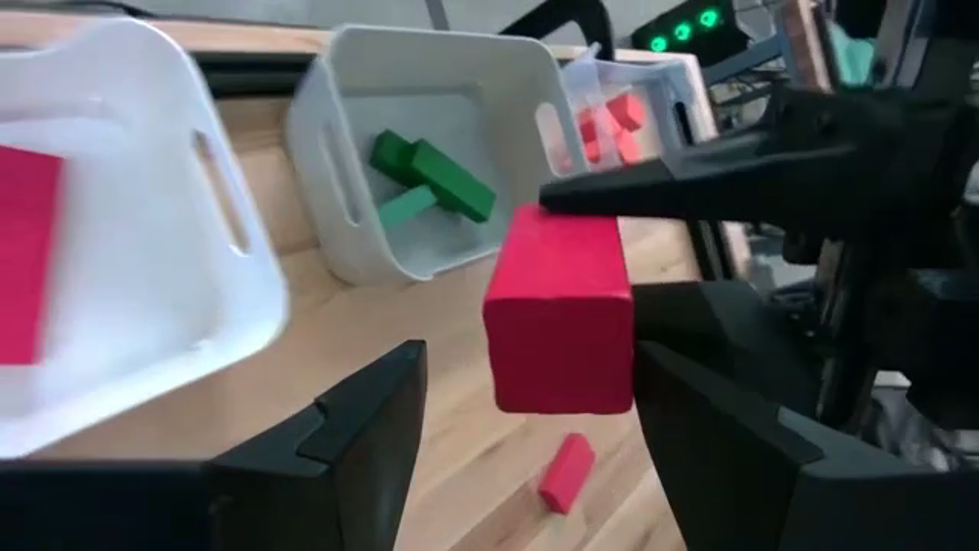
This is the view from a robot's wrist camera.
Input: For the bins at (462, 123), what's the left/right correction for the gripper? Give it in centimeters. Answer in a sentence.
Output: Taken left-right from the claw, the bins at (462, 123) is located 3.6 centimeters left.
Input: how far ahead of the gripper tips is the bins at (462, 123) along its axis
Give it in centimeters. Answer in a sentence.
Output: In the gripper's forward direction, the gap from the tips to the bins at (462, 123) measures 32.5 centimeters.
